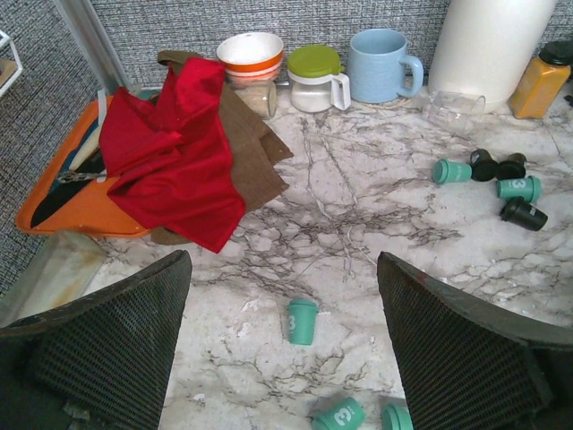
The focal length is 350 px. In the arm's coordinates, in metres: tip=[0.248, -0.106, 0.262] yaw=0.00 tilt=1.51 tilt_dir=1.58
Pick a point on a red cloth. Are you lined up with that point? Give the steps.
Red cloth: pixel (167, 148)
Where the gripper would land if lowered vertically: (296, 381)
Gap right in the picture ~ -0.175 m
Gap up in the picture ~ 0.293 m
Picture right, in the arm's axes = (cos(yaw), sin(yaw)) = (cos(0.00), sin(0.00)) = (1.000, 0.000)
Picture up, in the arm's axes = (-sin(yaw), cos(yaw)) = (0.000, 1.000)
Move = gap right * picture right + gap up * picture up = -0.175 * (1.000, 0.000) + 0.293 * (0.000, 1.000) = (-0.175, 0.293) m
New position = tip + move = (0.248, -0.106) + (-0.175, 0.293) = (0.073, 0.187) m
Distance to move = sqrt((-0.175)**2 + 0.293**2) = 0.341 m
Lined up (within 0.02 m)? 0.341 >= 0.02, so no
